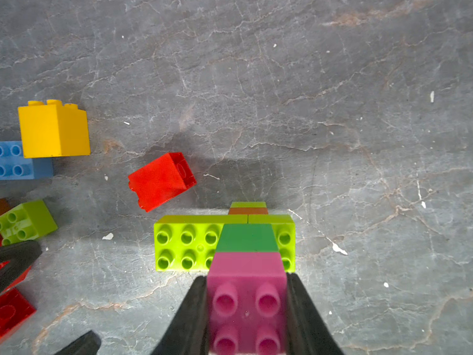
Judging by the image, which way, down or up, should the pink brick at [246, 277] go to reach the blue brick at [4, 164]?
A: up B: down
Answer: A
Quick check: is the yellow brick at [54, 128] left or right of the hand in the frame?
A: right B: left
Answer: B
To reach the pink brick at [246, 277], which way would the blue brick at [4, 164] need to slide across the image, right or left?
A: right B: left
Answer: A
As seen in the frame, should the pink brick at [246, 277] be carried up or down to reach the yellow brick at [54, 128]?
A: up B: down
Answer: A
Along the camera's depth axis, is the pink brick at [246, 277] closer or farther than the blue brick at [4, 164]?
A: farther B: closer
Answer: B
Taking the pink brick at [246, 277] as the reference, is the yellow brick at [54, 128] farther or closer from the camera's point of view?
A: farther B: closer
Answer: A
